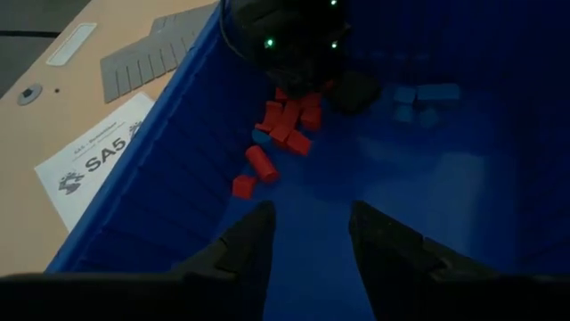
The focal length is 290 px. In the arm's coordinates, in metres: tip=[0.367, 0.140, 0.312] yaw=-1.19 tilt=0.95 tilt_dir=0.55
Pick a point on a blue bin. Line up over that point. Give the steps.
Blue bin: pixel (466, 178)
Spot straight below the gripper: (352, 308)
Error right in the image ~ 0.177 m
Error up in the image ~ 0.156 m
Image right, in the arm's axes = (cos(yaw), sin(yaw)) = (cos(-1.19), sin(-1.19)) = (0.372, -0.928)
Image up, in the arm's axes = (-sin(yaw), cos(yaw)) = (0.928, 0.372)
Move = error right * image right + error up * image up = 0.177 * (0.372, -0.928) + 0.156 * (0.928, 0.372) = (0.211, -0.106) m
Target = tip + move = (0.367, 0.140) + (0.211, -0.106) = (0.578, 0.034) m
Length of the move = sqrt(0.211**2 + (-0.106)**2) = 0.236 m
Lined up to begin with (within 0.02 m)? 0.236 >= 0.02, so no
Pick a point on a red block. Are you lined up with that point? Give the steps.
Red block: pixel (244, 182)
Spot straight below the gripper: (352, 308)
Error right in the image ~ -0.147 m
Error up in the image ~ 0.185 m
Image right, in the arm's axes = (cos(yaw), sin(yaw)) = (cos(-1.19), sin(-1.19)) = (0.372, -0.928)
Image up, in the arm's axes = (-sin(yaw), cos(yaw)) = (0.928, 0.372)
Move = error right * image right + error up * image up = -0.147 * (0.372, -0.928) + 0.185 * (0.928, 0.372) = (0.117, 0.205) m
Target = tip + move = (0.367, 0.140) + (0.117, 0.205) = (0.484, 0.345) m
Length of the move = sqrt(0.117**2 + 0.205**2) = 0.236 m
Lined up (within 0.02 m)? 0.236 >= 0.02, so no
